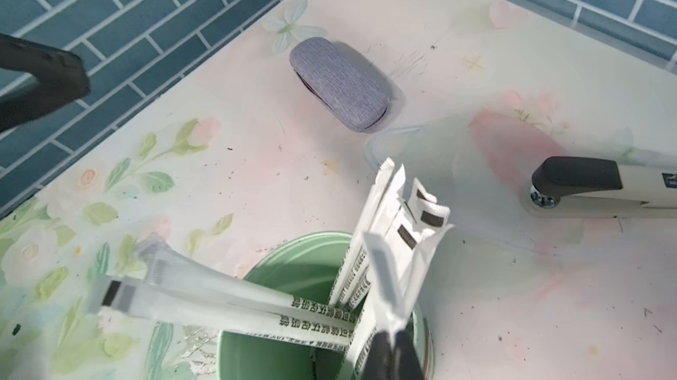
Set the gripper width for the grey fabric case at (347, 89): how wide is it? Approximately 2.2 in
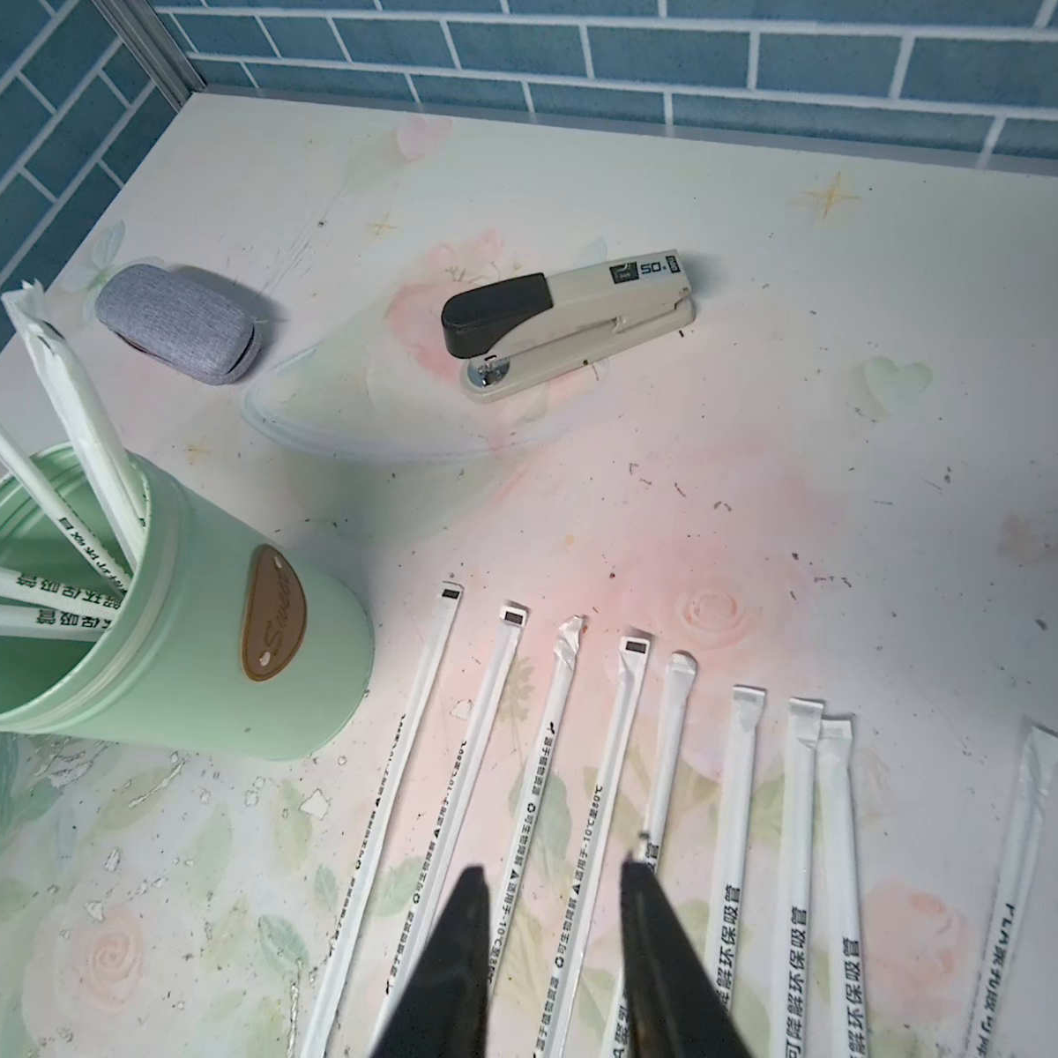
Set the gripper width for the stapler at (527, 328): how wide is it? Approximately 2.2 in
